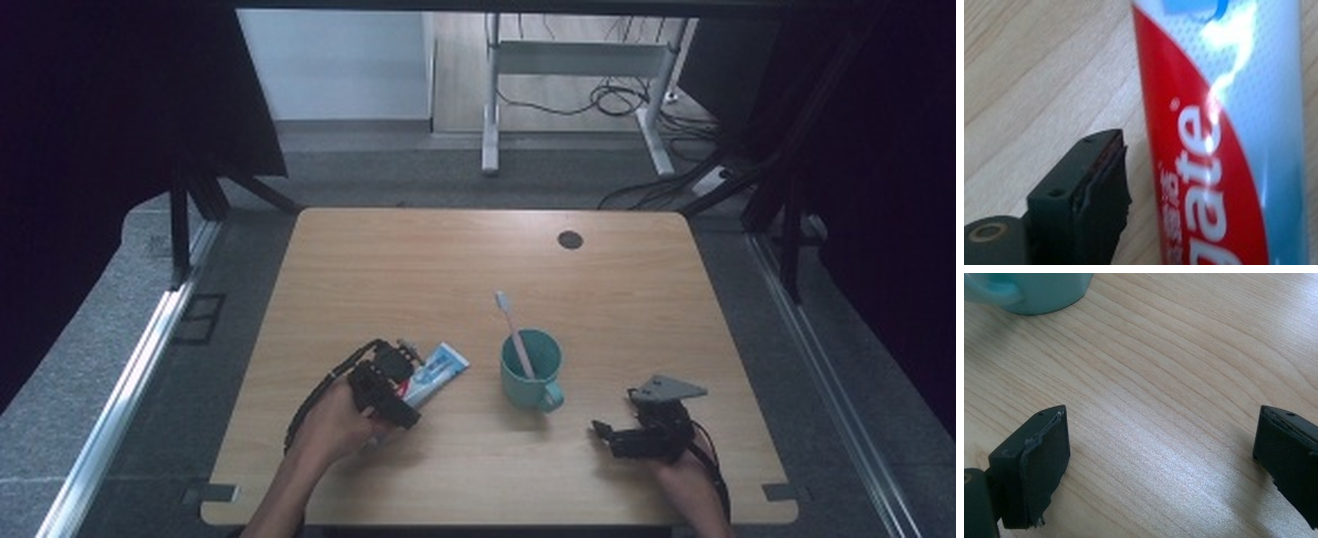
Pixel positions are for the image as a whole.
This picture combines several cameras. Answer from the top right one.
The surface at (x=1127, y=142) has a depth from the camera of 12.2 cm.
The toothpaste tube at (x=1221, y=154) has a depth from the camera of 8.5 cm.
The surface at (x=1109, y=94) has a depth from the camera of 12.3 cm.
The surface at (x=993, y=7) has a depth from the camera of 12.9 cm.
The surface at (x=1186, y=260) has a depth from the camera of 8.8 cm.
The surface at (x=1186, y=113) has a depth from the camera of 8.9 cm.
